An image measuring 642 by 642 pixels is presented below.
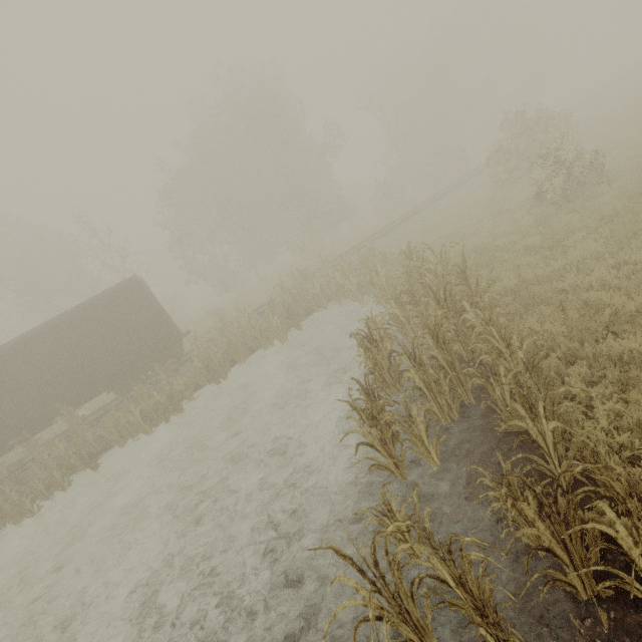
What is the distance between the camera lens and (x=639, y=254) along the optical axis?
6387mm

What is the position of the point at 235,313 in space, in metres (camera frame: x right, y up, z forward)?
(-5.87, 0.51, 21.97)

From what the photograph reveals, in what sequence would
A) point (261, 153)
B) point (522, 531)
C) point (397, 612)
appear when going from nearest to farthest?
point (522, 531) → point (397, 612) → point (261, 153)

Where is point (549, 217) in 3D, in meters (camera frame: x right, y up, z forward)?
(7.48, 3.40, 10.52)

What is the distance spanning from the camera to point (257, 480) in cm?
725

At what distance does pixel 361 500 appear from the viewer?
541 cm

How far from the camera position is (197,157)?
84.9ft

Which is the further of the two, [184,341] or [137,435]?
[184,341]

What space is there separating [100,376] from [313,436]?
1200cm

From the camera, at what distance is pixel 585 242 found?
25.7 feet

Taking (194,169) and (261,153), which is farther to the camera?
(194,169)

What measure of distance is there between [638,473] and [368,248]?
12928 mm

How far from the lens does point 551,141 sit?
15.8m

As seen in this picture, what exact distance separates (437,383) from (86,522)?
11130mm

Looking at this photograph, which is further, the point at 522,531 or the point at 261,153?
the point at 261,153

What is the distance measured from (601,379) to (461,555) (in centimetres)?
357

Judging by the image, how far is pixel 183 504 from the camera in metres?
7.98

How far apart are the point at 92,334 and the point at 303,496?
13.0 m

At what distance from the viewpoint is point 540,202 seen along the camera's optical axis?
11883mm

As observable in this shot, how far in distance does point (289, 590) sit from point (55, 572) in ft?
25.3

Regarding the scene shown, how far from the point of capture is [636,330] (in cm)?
495

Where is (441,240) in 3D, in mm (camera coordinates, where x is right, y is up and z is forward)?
(5245, 3504, 13930)

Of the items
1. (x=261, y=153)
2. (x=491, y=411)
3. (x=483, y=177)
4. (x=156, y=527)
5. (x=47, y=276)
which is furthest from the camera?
(x=47, y=276)
